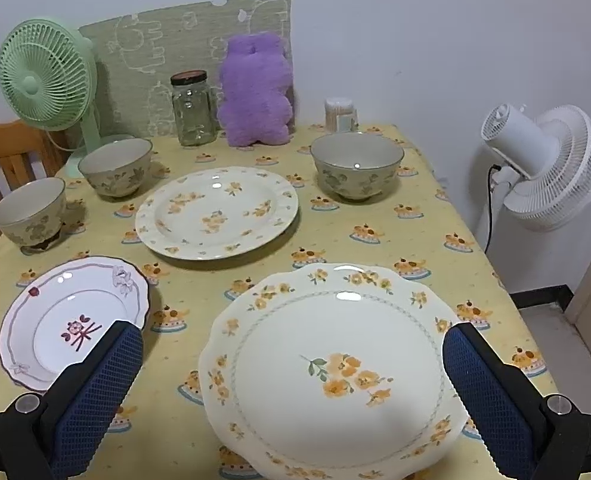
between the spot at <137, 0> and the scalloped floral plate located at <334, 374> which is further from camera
spot at <137, 0>
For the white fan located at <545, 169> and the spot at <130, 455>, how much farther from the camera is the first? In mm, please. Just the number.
372
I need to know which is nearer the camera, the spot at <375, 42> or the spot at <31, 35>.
spot at <31, 35>
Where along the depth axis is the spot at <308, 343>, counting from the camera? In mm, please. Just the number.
308
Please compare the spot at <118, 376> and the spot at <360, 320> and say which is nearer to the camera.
spot at <118, 376>
